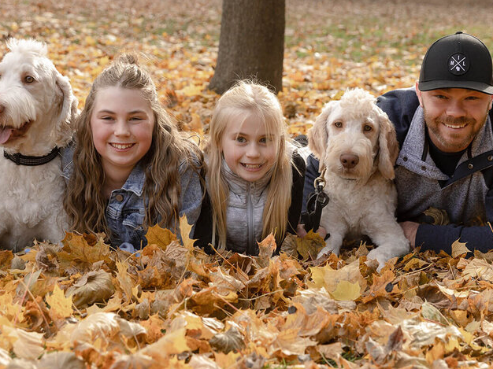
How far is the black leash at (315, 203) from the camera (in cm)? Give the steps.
Opposite edges: (325, 168), (305, 226)
True span ≈ 35.9 cm
Span in pixels = sqrt((325 - 305)^2 + (226 - 168)^2) = 61 px
Focal length ≈ 680 px
Depth = focal length * true span / span in pixels = 680 * 35.9 / 61 = 400.2 cm
